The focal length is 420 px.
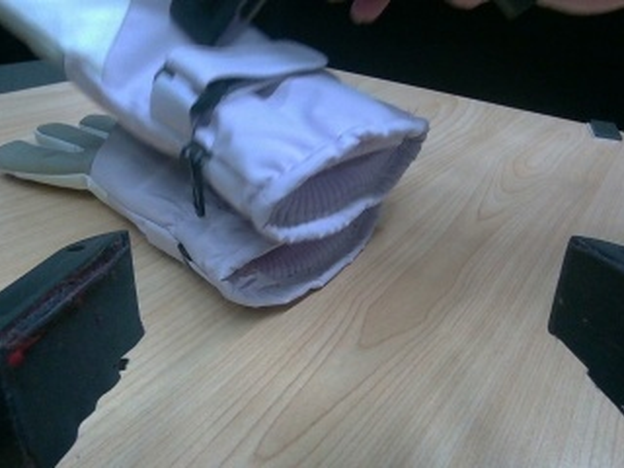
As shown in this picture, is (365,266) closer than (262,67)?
No

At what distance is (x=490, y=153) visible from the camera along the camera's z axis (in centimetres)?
34.5

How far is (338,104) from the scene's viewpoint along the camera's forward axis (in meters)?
0.175

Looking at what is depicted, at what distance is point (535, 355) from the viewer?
0.170 m

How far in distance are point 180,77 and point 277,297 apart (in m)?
0.097

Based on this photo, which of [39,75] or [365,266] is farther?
[39,75]

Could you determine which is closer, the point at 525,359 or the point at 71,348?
the point at 71,348

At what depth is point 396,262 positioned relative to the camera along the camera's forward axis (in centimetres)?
21.9

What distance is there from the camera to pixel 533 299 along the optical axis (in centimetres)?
19.9

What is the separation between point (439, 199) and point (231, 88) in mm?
164

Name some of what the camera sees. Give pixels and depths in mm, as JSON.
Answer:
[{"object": "gloves", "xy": [281, 184], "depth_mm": 145}]

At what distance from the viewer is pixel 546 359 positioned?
0.168 m

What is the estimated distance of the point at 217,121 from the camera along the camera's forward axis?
0.523ft

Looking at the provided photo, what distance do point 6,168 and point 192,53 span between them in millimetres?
182

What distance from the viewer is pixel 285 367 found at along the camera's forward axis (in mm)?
161

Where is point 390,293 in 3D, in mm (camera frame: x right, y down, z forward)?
(37, 28, 199)

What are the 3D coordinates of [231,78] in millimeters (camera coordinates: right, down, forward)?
(-31, -60, 163)

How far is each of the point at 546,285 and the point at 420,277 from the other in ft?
0.202
